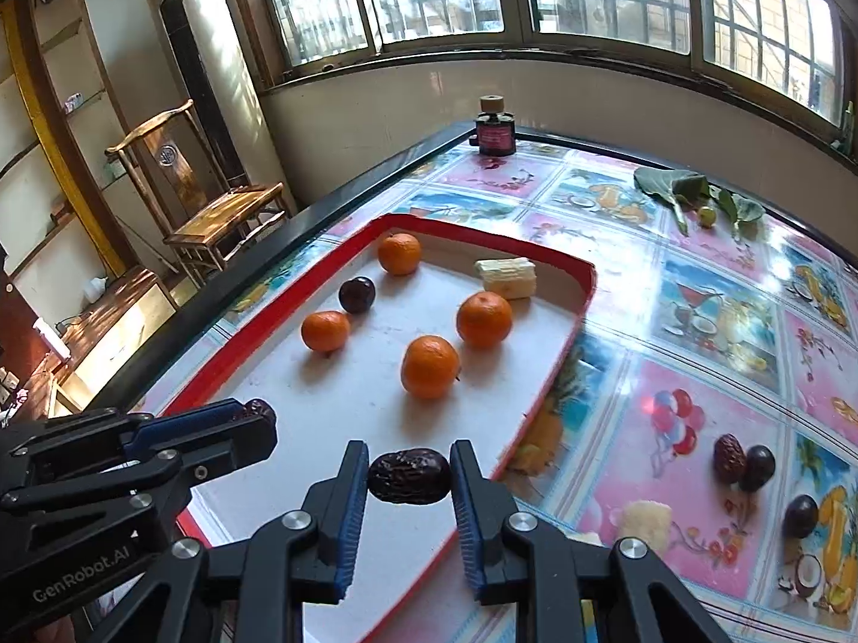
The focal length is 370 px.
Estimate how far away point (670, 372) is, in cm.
20.0
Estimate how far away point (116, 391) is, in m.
0.288
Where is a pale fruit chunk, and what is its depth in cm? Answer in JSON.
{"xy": [505, 277], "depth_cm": 24.4}
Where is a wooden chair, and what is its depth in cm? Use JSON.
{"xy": [219, 217], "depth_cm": 121.7}
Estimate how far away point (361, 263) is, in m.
0.324
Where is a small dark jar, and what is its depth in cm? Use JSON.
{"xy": [495, 124], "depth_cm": 42.6}
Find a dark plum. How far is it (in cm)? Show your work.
Position in the image: (357, 294)
Edge pixels: (357, 276), (357, 315)
Span in the image = 315 - 276 = 39 px
Physical span ~ 2.9 cm
Distance = focal length * physical span / span in the image = 370 * 2.9 / 39 = 27.5 cm
